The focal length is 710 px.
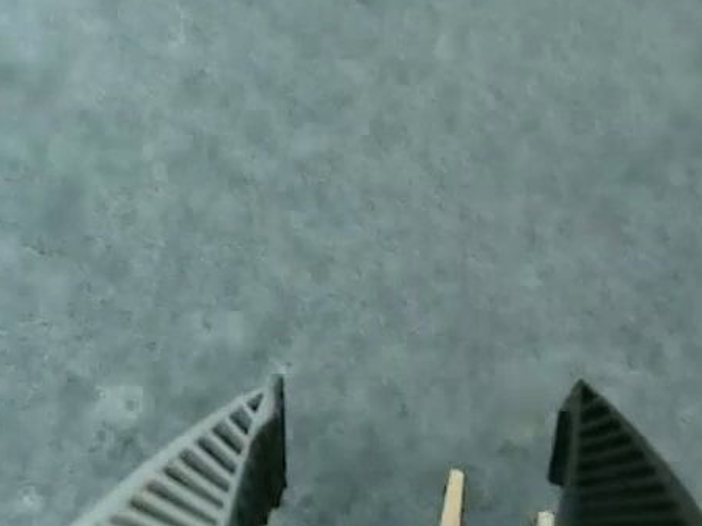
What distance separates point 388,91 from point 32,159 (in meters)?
0.109

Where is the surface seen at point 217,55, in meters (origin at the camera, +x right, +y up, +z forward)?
(-0.040, 0.062, 0.216)

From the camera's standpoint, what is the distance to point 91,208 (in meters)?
0.188

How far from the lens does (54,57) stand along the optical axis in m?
0.201

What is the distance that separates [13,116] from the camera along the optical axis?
0.192 metres

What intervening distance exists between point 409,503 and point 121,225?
4.14 inches

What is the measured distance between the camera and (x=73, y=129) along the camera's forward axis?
0.641ft

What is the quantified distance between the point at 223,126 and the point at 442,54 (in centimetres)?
8.3

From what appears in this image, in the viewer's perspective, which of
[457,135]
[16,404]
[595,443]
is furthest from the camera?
[457,135]

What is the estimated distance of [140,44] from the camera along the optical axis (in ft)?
0.687

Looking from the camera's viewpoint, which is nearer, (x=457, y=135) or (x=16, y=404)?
(x=16, y=404)

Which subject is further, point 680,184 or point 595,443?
point 680,184

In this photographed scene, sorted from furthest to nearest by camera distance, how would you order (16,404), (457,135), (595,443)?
1. (457,135)
2. (16,404)
3. (595,443)

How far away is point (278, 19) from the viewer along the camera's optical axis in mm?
227

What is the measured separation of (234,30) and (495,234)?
0.336 feet

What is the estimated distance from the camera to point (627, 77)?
0.915ft

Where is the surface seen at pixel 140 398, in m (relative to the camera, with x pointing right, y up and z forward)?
(-0.051, -0.033, 0.175)

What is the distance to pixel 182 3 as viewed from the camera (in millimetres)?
218

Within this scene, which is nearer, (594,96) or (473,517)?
(473,517)

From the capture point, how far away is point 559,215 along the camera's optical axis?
240 mm

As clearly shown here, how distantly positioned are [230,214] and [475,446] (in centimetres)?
9.4

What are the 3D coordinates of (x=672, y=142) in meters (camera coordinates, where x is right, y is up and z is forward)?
(0.124, 0.046, 0.276)

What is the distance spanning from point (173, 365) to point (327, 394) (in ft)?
0.133
